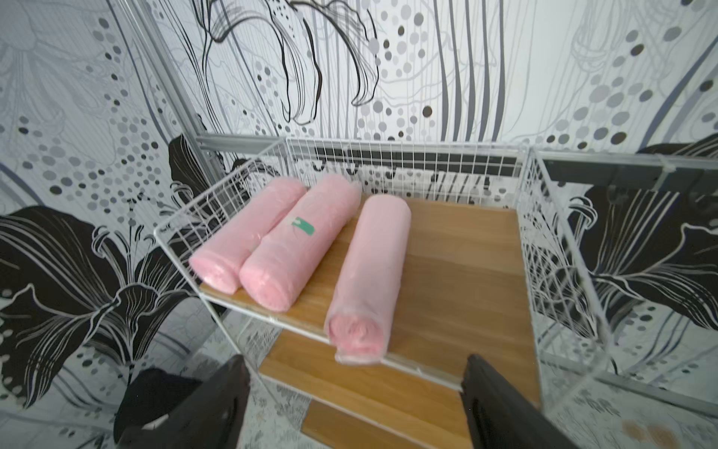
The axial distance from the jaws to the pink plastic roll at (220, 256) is 11.9 cm.
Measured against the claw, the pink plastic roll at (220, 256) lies left.
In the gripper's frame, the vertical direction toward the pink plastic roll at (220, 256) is down.
